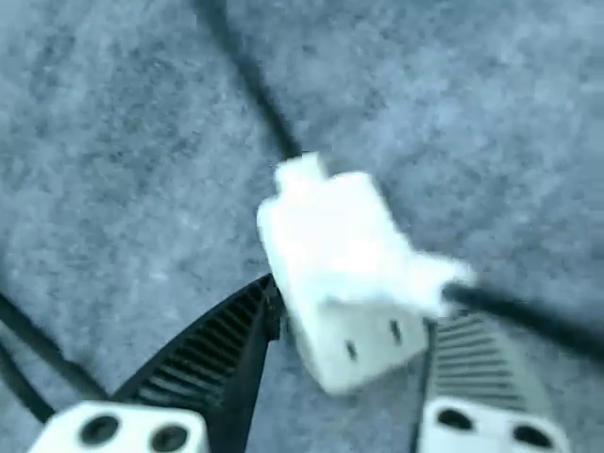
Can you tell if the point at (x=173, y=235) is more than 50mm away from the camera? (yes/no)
Yes.

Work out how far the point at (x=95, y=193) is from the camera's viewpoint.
About 120mm.

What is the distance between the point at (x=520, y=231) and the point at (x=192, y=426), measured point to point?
About 88mm.

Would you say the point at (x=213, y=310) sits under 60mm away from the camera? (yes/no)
No.

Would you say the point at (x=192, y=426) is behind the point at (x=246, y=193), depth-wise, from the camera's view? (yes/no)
No.

